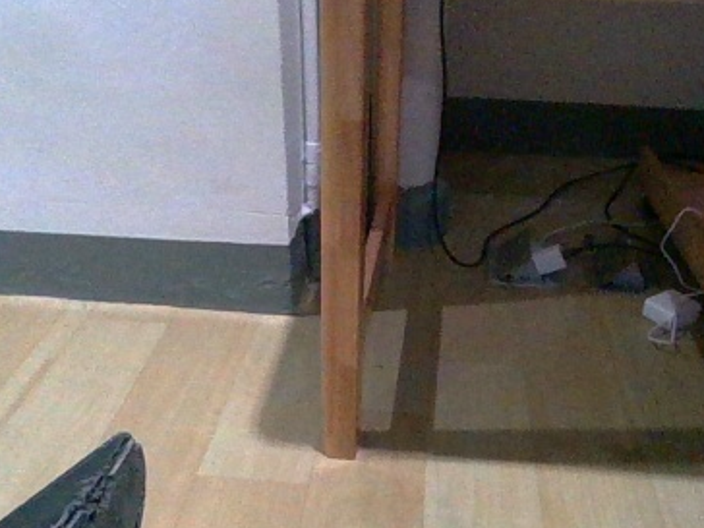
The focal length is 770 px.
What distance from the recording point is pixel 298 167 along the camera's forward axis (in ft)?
3.55

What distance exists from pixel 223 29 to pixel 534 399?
1.939ft

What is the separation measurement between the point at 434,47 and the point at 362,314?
20.64 inches

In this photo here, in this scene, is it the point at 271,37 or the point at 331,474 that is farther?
the point at 271,37

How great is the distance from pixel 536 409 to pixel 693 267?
39.9cm

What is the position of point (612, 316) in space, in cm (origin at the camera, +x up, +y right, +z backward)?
(-7.4, 37.1, -108.3)

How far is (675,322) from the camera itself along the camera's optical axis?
1041 millimetres

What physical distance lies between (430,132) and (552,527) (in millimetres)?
667

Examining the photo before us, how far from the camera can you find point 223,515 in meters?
0.76

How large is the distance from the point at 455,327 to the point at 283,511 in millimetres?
389

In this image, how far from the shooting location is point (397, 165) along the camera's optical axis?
1177 millimetres

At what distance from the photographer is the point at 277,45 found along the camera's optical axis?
97.6cm

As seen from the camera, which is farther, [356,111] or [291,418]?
[291,418]

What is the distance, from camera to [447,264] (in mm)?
1216

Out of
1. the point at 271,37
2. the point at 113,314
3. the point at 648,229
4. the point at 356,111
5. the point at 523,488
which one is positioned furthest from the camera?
the point at 648,229

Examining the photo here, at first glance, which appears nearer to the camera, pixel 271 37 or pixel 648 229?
pixel 271 37

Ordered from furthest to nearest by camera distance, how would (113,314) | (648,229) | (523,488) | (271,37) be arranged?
(648,229) > (113,314) > (271,37) > (523,488)

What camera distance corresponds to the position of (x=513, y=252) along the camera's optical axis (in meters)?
1.25

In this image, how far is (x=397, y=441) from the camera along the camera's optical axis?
85.4cm

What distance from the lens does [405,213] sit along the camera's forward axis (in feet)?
4.16

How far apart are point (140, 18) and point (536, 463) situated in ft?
2.33

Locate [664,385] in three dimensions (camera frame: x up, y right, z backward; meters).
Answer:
(-0.152, 0.391, -0.943)

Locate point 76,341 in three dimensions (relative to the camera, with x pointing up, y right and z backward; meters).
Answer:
(-0.104, -0.367, -1.039)
